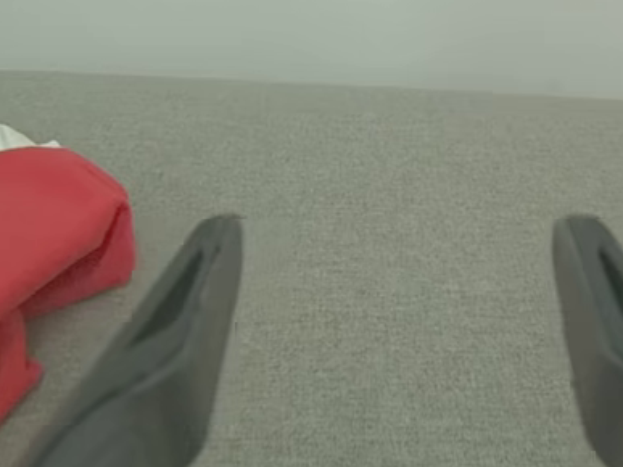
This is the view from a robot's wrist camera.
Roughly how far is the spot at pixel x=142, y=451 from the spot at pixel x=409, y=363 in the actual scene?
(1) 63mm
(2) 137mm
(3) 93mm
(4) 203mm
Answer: (4) 203mm
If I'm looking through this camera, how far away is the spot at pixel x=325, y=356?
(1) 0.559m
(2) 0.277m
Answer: (2) 0.277m
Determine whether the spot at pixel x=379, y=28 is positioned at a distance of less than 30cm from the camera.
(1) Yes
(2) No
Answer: (2) No
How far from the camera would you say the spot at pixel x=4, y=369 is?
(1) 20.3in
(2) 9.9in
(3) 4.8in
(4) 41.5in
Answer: (2) 9.9in
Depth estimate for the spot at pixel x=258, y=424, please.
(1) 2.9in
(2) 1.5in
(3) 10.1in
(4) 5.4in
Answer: (3) 10.1in
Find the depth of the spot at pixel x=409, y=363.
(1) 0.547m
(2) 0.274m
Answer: (2) 0.274m
